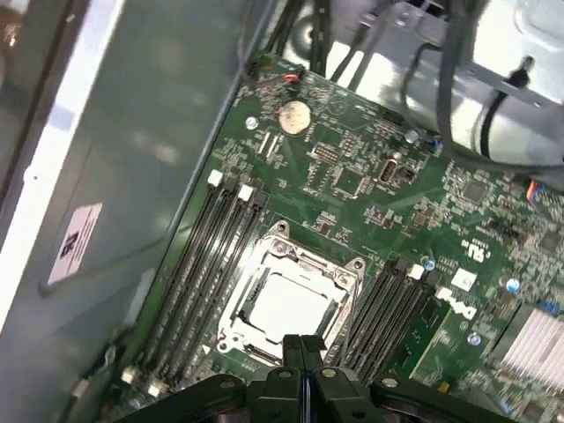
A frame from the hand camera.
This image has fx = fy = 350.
**Question:** Do you think point <464, 263> or point <97, 20> is closer to the camera? Answer in a sentence.
**Answer:** I'd say point <97, 20>.

**Question:** Do you think point <457, 202> or point <500, 55> is closer to the camera? Answer in a sentence.
**Answer:** I'd say point <500, 55>.

**Question:** Do you think point <471, 54> or point <271, 99> is closer to the camera? Answer in a sentence.
**Answer:** I'd say point <471, 54>.

**Question:** How far does point <154, 314> lie from the point of view of this shot? Answer in a sentence.
**Answer:** It's 24.4 centimeters away.

